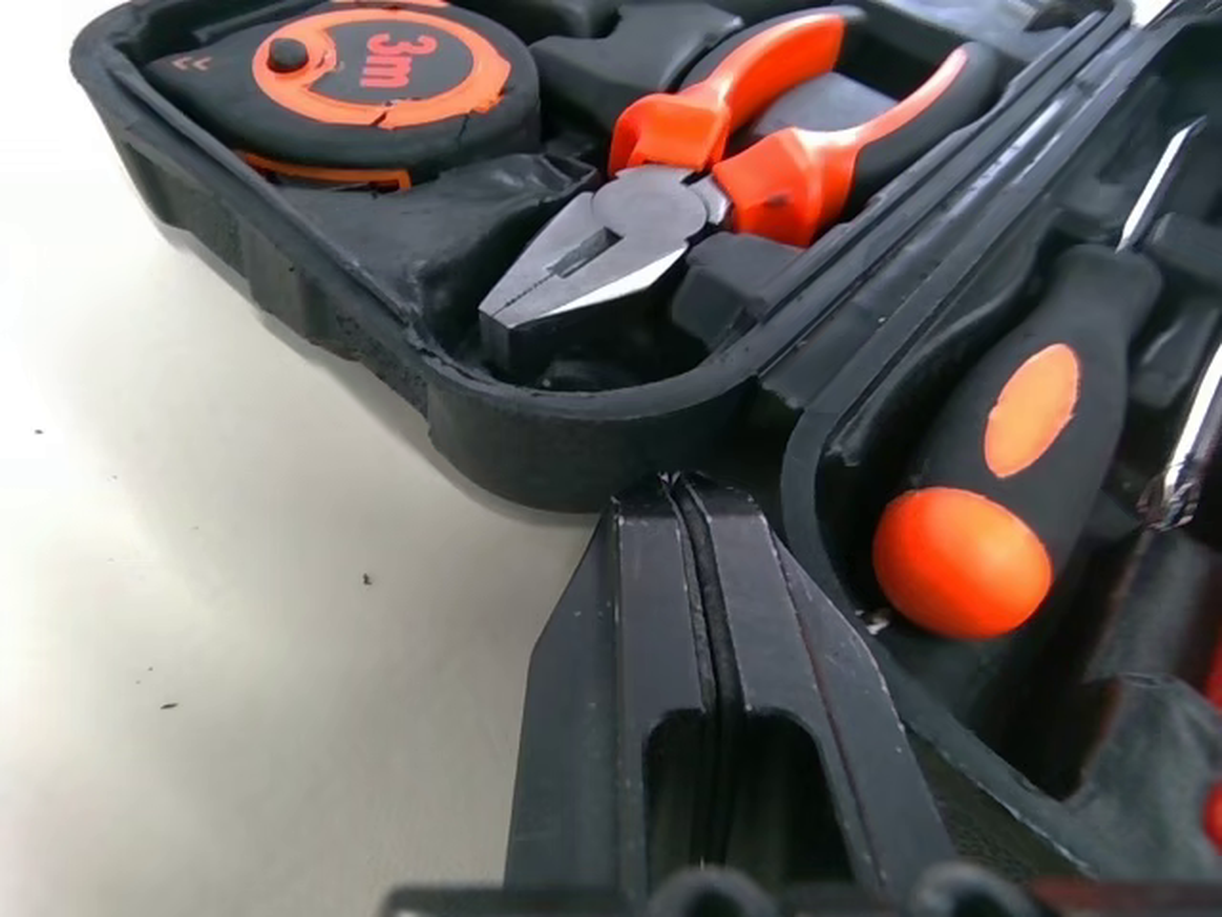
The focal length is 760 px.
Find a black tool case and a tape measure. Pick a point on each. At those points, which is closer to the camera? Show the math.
Black tool case: at (791, 373), depth ~ 8.9 cm
Tape measure: at (346, 94), depth ~ 11.9 cm
Depths: 8.9 < 11.9
Closer to the camera: black tool case
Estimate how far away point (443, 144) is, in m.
0.12
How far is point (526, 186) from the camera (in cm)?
11.6
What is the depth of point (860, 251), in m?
0.10
